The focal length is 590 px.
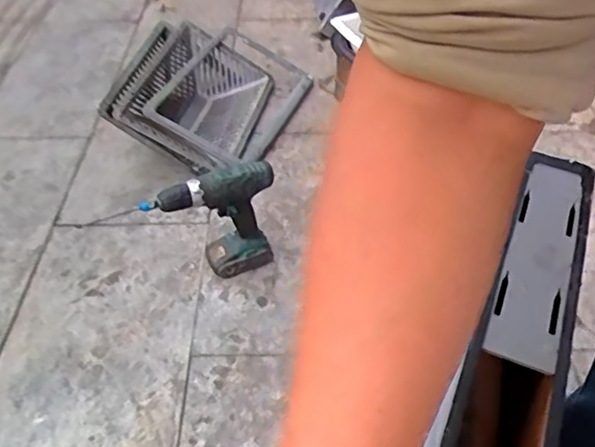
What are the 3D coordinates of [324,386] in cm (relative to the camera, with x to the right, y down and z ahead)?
(1.1, 6.7, 24.1)

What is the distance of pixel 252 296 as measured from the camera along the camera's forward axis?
1056mm

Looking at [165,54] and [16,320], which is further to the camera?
[165,54]

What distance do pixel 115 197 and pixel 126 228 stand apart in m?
0.194

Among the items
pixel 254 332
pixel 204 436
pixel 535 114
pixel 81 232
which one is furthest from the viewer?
pixel 81 232

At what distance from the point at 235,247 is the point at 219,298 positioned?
97 millimetres

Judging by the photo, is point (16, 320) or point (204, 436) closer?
point (204, 436)

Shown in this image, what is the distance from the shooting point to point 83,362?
0.988 metres

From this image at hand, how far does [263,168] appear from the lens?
0.975 metres

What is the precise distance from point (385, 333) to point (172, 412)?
737 mm

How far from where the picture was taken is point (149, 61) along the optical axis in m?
1.566

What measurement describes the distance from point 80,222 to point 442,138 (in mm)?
1219

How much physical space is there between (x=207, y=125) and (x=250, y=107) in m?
0.120

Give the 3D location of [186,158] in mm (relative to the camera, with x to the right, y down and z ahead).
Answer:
(-257, -151, 1358)

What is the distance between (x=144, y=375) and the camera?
0.952 meters

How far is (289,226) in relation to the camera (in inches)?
45.81

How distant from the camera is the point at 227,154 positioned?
1.347 metres

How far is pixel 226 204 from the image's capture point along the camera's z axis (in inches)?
39.11

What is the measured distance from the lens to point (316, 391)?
242mm

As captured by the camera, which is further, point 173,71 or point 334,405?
point 173,71

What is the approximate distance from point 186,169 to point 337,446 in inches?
46.37

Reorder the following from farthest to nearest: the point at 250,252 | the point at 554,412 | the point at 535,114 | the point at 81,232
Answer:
the point at 81,232 > the point at 250,252 > the point at 554,412 > the point at 535,114

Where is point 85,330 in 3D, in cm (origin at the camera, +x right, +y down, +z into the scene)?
(-37.6, 19.1, 103.9)
